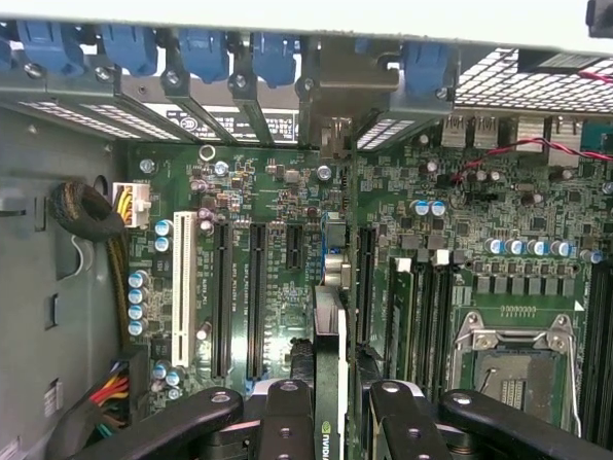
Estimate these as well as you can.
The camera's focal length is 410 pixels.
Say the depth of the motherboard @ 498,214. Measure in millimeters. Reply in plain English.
The motherboard @ 498,214 sits 236 mm from the camera.
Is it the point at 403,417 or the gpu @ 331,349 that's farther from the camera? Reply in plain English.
Ranking the point at 403,417 and the gpu @ 331,349 by depth, the farther comes out as the gpu @ 331,349.
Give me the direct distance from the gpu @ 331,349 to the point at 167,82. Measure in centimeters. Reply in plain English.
Going straight from the gpu @ 331,349 to the point at 167,82 covers 9.9 cm.
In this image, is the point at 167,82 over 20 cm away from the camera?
No.
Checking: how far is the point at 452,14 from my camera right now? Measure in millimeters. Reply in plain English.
The range from the camera to the point at 452,14 is 81 mm.
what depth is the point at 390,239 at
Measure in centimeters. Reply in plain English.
The point at 390,239 is at a depth of 23.6 cm.
